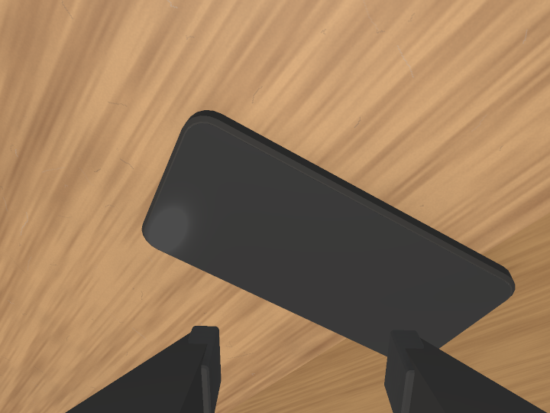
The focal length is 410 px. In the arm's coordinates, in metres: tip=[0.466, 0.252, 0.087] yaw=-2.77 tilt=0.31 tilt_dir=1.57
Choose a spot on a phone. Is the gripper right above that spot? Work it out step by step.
Phone: at (314, 240)
Where the gripper would land: (314, 242)
Gap right in the image ≈ 0.000 m
Gap up in the image ≈ 0.001 m
Image right, in the arm's axes = (cos(yaw), sin(yaw)) = (cos(-2.77), sin(-2.77)) = (-0.932, -0.363)
Image up, in the arm's axes = (-sin(yaw), cos(yaw)) = (0.363, -0.932)
Move = gap right · image right + gap up · image up = 0.000 · (-0.932, -0.363) + 0.001 · (0.363, -0.932) = (0.000, -0.001) m
Target = tip + move = (0.466, 0.252) + (0.000, -0.001) = (0.466, 0.251) m
Distance to move = √(0.000² + (-0.001)²) = 0.001 m
Lined up (within 0.02 m)? 0.001 < 0.02, so yes
